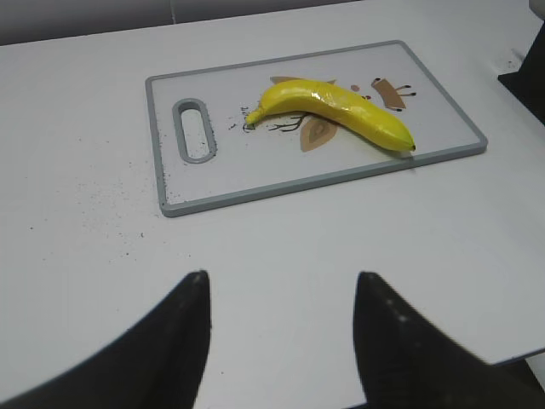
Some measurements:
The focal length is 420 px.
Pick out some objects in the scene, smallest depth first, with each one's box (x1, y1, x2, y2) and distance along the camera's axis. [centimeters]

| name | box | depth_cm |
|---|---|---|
| white cutting board | [146, 42, 487, 216] | 45.5 |
| yellow banana | [246, 79, 416, 151] | 46.1 |

